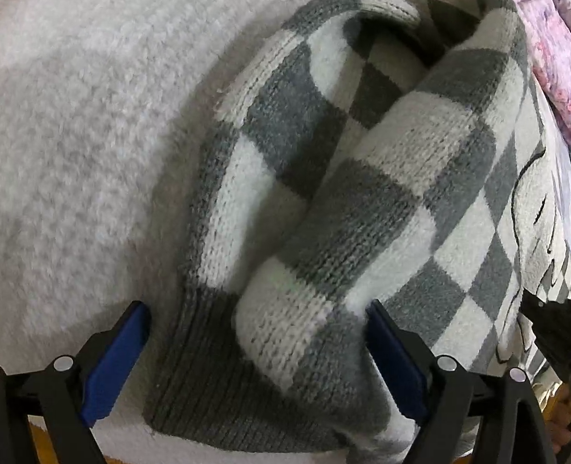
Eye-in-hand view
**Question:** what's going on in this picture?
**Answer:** a black gripper with dark blue fingertips is right up against a rumpled grey and dark grey checkered cloth lying on a light grey fabric surface.

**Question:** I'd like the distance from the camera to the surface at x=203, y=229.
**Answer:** Approximately 9 cm.

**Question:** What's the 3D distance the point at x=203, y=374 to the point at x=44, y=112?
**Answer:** It comes to 13 cm.

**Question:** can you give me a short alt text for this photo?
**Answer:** gripper fingers at a crumpled grey checkered cloth on pale grey fabric.

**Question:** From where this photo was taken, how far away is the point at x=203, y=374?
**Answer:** Looks like 10 cm.

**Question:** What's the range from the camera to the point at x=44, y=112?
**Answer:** Maybe 8 cm.

